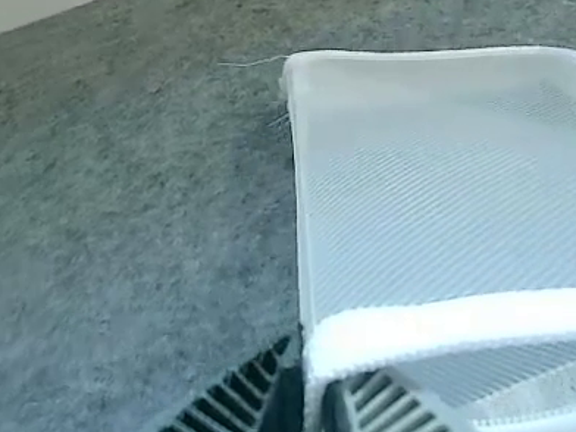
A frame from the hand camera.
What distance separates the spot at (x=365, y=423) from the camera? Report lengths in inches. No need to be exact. 4 inches
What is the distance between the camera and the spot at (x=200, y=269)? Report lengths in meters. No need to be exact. 0.30 meters
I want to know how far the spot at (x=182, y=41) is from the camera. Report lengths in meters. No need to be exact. 0.43 meters
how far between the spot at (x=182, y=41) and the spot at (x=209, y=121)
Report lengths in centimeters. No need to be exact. 9 centimeters
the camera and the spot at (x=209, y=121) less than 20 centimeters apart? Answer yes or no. no
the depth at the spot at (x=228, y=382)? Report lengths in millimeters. 114 millimeters
